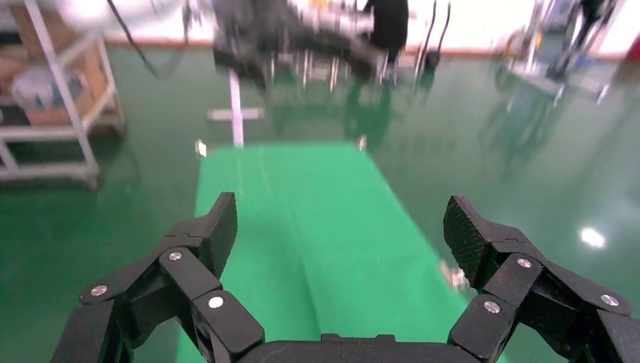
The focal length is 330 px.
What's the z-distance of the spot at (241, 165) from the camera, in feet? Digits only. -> 3.7
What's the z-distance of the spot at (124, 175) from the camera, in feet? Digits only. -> 7.0
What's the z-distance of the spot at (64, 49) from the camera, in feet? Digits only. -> 6.0
